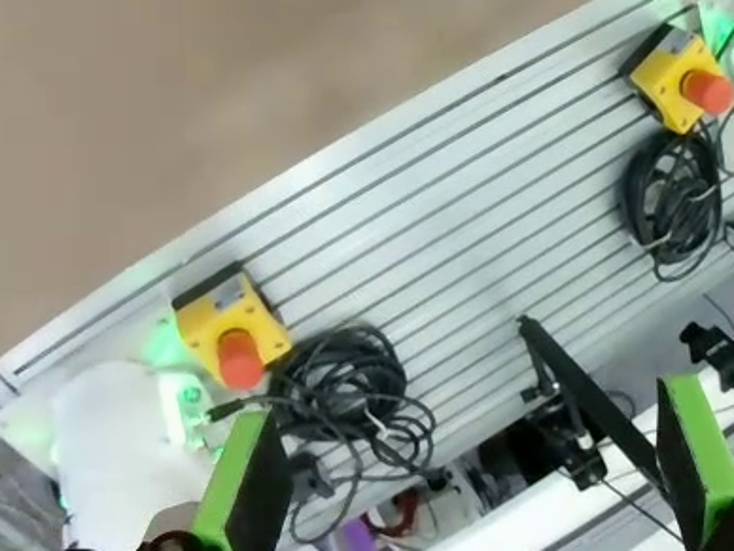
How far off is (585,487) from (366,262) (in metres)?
0.43

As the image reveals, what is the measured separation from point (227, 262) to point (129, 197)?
209mm

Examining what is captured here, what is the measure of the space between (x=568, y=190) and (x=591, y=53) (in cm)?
14.9

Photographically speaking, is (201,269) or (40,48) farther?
(201,269)

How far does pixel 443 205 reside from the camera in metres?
0.65

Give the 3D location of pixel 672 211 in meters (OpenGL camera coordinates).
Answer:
(0.335, 0.068, -0.702)

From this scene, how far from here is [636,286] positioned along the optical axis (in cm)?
80.4

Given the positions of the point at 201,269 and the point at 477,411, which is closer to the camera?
the point at 201,269

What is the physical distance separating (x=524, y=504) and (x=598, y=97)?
49.1cm

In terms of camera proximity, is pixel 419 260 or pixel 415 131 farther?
pixel 419 260

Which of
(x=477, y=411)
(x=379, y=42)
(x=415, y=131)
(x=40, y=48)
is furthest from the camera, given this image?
(x=477, y=411)

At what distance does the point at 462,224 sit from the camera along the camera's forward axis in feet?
2.21

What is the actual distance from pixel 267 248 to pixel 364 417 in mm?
223

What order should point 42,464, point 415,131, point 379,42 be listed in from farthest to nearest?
point 42,464 → point 415,131 → point 379,42

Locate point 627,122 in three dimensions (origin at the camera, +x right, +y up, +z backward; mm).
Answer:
(269, 158, -665)

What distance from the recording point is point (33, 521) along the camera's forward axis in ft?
5.74

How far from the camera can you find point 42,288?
0.42 m

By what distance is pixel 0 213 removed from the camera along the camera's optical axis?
38.4 centimetres

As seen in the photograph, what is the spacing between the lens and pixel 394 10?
0.39m

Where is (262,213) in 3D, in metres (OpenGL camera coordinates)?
(-0.093, 0.054, -0.599)

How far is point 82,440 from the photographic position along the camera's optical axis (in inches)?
21.81

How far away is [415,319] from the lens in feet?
2.35

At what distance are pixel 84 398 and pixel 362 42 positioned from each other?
1.344 feet
